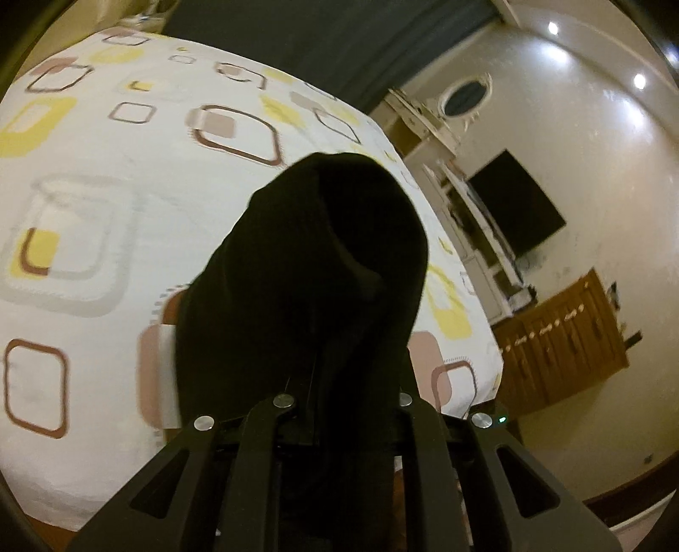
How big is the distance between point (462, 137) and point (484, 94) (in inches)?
25.01

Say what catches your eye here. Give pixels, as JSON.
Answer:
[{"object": "patterned bedsheet", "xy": [106, 212]}, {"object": "pants", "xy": [305, 272]}]

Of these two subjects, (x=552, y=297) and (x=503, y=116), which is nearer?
(x=552, y=297)

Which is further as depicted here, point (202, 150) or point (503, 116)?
point (503, 116)

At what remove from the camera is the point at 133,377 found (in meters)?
0.18

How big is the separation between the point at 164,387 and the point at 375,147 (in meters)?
1.19

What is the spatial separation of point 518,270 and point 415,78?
2.46 meters

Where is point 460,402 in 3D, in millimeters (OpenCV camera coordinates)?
(267, 269, 498)

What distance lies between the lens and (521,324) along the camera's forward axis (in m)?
1.28

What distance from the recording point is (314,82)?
2.07 metres

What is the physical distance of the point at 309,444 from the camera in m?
0.06

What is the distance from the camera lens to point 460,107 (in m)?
2.08

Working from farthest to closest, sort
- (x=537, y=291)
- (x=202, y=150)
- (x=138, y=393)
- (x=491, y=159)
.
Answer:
(x=491, y=159) > (x=537, y=291) > (x=202, y=150) > (x=138, y=393)

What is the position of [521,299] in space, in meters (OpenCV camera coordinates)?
(1.191, 0.108, 1.426)

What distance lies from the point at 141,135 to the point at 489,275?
6.045ft

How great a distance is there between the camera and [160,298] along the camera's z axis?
246 millimetres

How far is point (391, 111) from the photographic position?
2.29 metres

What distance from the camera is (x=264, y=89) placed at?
2.445 feet
